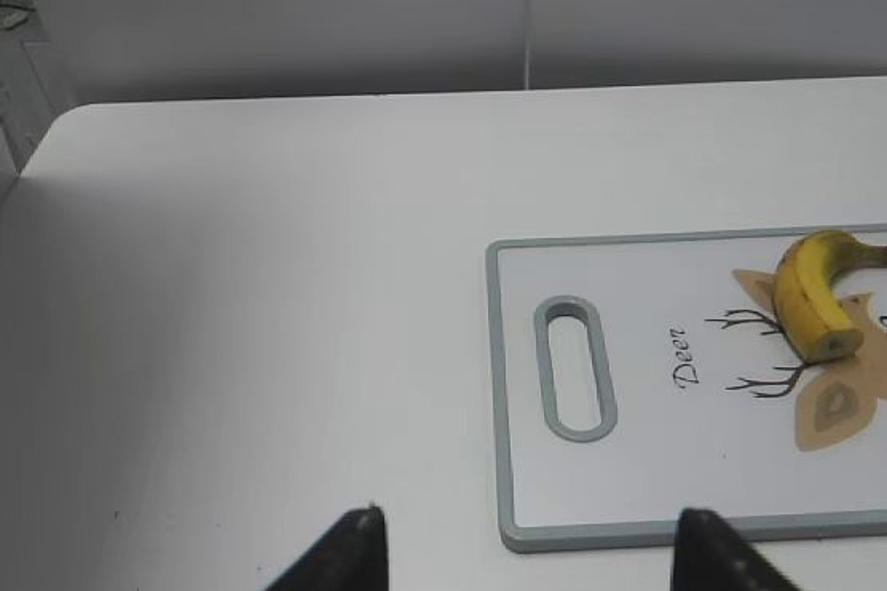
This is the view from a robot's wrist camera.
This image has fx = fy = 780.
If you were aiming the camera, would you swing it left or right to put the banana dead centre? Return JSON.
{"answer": "right"}
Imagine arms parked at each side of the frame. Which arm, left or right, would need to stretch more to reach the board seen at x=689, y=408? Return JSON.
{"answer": "left"}
